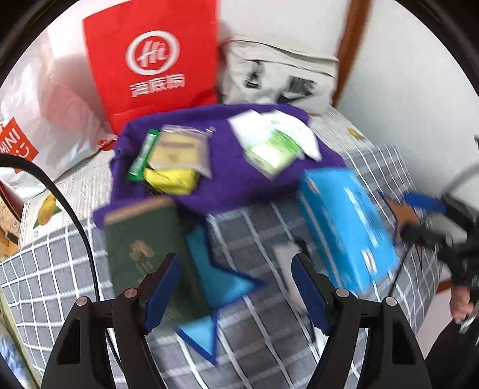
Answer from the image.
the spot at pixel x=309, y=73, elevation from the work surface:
112 mm
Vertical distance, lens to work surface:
205 mm
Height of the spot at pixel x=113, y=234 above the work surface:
61 mm
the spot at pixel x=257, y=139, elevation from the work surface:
41 mm
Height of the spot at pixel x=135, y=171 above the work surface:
16 mm
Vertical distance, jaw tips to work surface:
76 mm
